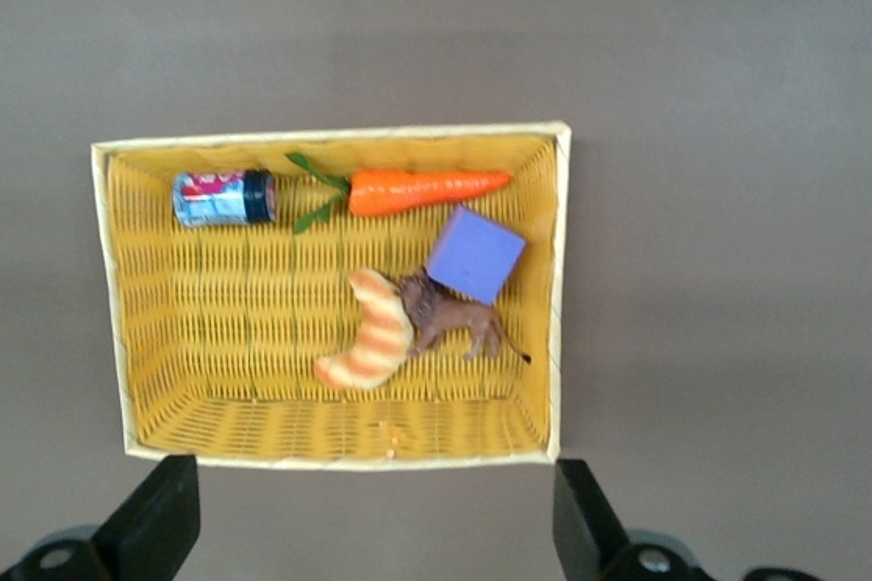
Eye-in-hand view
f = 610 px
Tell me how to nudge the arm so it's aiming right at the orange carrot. right: 1.6 centimetres, up: 7.1 centimetres
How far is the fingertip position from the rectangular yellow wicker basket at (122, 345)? roughly 43.1 centimetres
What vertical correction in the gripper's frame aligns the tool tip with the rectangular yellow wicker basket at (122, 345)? down: 6.1 centimetres
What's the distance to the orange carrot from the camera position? roughly 52.4 centimetres
